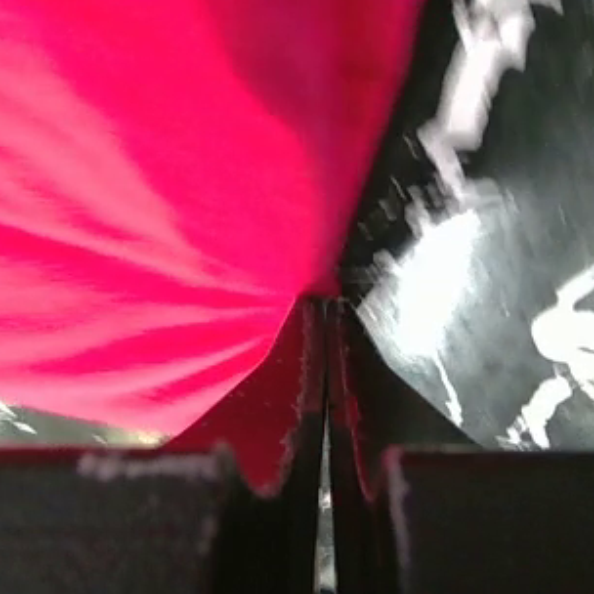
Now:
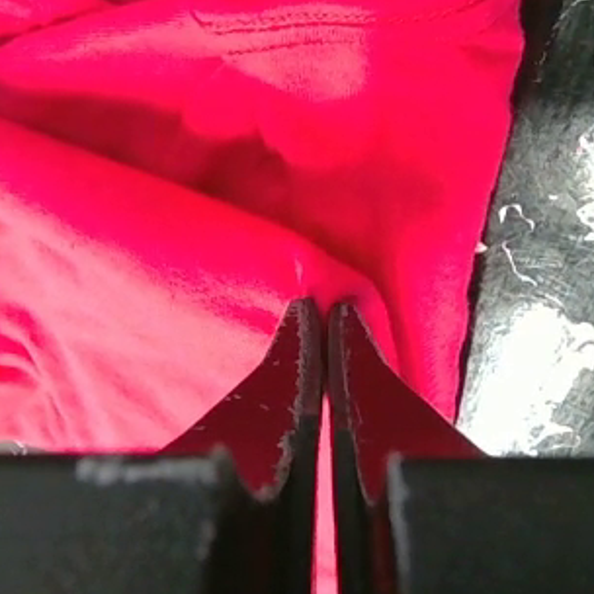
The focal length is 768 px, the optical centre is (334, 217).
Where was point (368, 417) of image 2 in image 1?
on the gripper
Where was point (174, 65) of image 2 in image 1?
out of view
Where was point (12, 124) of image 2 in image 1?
out of view
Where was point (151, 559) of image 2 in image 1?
on the gripper
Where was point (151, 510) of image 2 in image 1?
on the gripper
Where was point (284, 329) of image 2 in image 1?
on the gripper
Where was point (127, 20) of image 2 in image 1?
out of view
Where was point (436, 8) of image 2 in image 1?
out of view
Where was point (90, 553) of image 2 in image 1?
on the gripper
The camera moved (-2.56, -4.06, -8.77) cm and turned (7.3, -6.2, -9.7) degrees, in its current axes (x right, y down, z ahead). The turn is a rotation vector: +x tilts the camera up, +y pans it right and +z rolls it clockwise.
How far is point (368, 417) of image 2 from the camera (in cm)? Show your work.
Match in image 1: it moves with the camera, so can't triangulate
Depth ≈ 8.9 cm
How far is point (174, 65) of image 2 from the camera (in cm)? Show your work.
Match in image 1: out of view, so can't triangulate
Depth ≈ 16.5 cm
